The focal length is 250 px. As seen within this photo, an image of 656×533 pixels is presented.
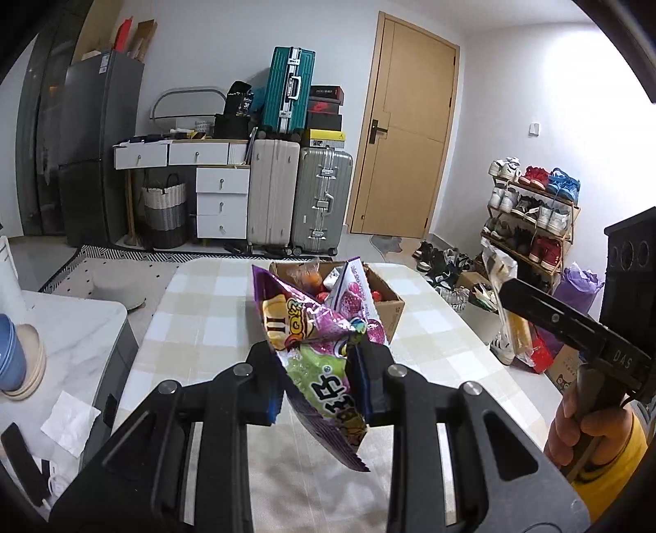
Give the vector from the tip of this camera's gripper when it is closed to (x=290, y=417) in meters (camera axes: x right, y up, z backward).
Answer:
(-0.052, -0.197, -0.184)

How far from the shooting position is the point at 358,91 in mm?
2237

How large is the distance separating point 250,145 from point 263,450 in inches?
73.47

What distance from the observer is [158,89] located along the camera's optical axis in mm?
1483

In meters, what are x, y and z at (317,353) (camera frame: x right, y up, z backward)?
(-0.003, -0.040, -0.102)

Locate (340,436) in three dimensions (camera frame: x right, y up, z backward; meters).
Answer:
(0.006, -0.075, -0.088)

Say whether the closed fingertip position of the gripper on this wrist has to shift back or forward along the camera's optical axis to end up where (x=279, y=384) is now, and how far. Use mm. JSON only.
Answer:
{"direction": "back", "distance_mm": 44}

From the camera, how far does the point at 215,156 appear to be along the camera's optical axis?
1.599 metres

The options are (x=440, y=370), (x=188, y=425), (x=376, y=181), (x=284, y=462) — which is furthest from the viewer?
(x=376, y=181)

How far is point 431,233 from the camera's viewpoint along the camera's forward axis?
3303 mm

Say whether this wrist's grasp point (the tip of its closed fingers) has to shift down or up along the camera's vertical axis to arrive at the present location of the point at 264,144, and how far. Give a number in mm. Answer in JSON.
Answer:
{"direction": "up", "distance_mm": 869}

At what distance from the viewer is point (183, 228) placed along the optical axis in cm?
184.5

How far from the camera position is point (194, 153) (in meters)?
1.523

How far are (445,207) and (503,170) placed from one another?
128.3 cm

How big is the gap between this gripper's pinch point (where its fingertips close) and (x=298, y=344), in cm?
3.0

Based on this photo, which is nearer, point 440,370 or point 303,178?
point 440,370

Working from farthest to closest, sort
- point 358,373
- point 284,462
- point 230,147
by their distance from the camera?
1. point 230,147
2. point 284,462
3. point 358,373

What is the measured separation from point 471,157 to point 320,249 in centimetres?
215.8

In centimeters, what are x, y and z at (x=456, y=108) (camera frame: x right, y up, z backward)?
(172.2, 197.6, -257.1)

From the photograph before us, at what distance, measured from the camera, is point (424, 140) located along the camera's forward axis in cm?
267.0

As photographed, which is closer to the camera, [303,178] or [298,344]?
[298,344]

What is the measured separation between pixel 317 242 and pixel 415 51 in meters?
2.612

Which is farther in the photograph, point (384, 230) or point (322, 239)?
point (384, 230)

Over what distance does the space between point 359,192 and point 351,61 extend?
1.507 metres

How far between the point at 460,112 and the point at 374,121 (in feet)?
4.432

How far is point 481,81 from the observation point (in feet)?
6.946

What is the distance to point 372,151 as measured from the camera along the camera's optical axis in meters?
2.582
